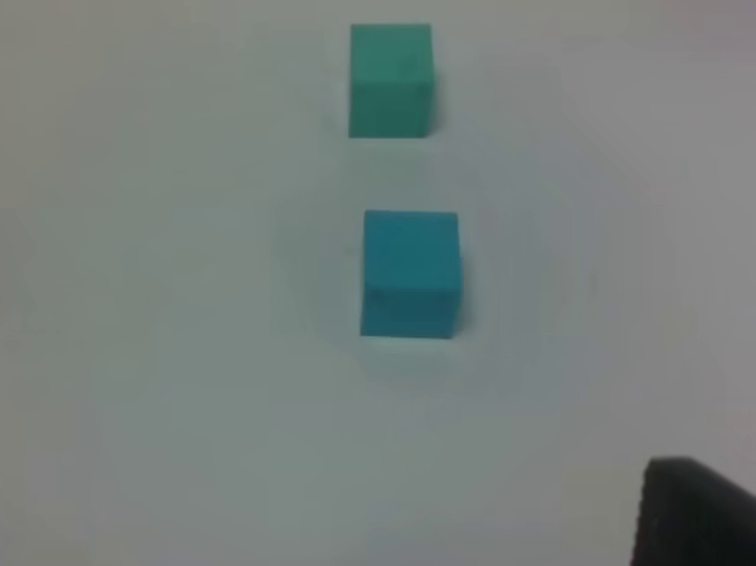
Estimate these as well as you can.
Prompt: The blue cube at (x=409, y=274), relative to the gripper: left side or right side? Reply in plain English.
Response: Right, no doubt.

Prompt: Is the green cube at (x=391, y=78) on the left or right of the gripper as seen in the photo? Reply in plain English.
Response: Confirmed: right.

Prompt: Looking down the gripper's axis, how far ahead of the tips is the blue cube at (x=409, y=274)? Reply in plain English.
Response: 0.248 m or so.

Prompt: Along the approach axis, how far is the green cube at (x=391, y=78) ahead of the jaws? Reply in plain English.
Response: The green cube at (x=391, y=78) is 0.347 m ahead.

